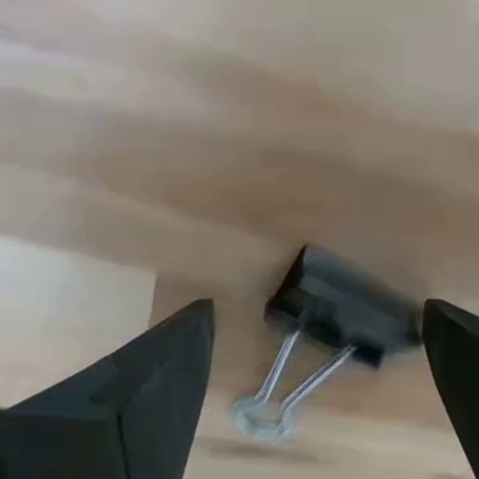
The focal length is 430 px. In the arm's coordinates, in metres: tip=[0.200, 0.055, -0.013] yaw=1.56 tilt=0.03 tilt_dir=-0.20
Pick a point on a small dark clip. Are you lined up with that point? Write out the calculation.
Small dark clip: at (345, 316)
Spot straight below the gripper: (325, 312)
Gap right in the picture ≈ 0.005 m
Gap up in the picture ≈ 0.000 m
Picture right, in the arm's axes = (cos(yaw), sin(yaw)) = (cos(1.56), sin(1.56)) = (0.011, 1.000)
Picture up, in the arm's axes = (-sin(yaw), cos(yaw)) = (-1.000, 0.011)
Move = gap right * picture right + gap up * picture up = 0.005 * (0.011, 1.000) + 0.000 * (-1.000, 0.011) = (0.000, 0.005) m
Goal = tip + move = (0.200, 0.055) + (0.000, 0.005) = (0.200, 0.060) m
Distance to move = sqrt(0.000^2 + 0.005^2) = 0.005 m
Lined up (within 0.02 m)? 0.005 < 0.02, so yes
